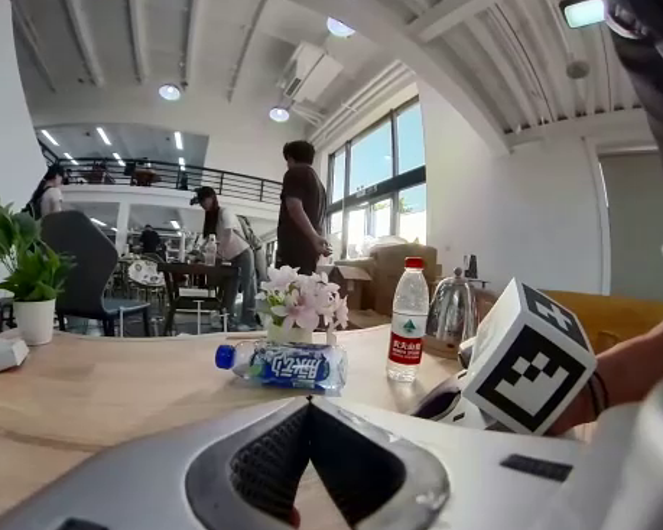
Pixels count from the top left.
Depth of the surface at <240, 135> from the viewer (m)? Somewhere near 5.82 meters.
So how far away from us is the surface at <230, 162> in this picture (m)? 5.84 meters, roughly.
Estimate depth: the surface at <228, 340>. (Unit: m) The camera is 0.50 meters from the surface at <228, 340>.
